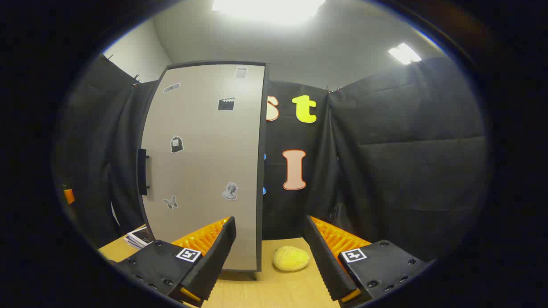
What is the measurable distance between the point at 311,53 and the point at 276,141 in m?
0.906

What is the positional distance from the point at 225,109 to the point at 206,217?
0.335 m

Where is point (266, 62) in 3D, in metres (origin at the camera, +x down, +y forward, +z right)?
(-0.362, 0.400, -0.024)

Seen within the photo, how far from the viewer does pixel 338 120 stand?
2.564 ft

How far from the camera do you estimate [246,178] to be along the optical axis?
1.148ft

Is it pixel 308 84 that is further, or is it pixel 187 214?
pixel 308 84

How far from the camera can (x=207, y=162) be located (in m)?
0.331

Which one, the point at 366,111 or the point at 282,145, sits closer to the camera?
the point at 366,111

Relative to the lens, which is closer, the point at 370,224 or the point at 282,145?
the point at 370,224

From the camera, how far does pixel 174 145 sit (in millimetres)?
313

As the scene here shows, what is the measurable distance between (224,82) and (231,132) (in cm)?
18.6

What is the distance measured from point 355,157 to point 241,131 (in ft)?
1.865

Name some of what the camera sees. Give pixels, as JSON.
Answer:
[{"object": "wooden table", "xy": [262, 294]}]

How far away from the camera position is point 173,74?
316 mm

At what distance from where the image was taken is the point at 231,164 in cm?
34.5

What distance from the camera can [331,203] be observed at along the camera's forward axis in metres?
0.750

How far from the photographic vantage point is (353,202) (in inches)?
22.99

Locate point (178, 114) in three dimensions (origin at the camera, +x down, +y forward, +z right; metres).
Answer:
(-0.129, 0.320, -0.265)
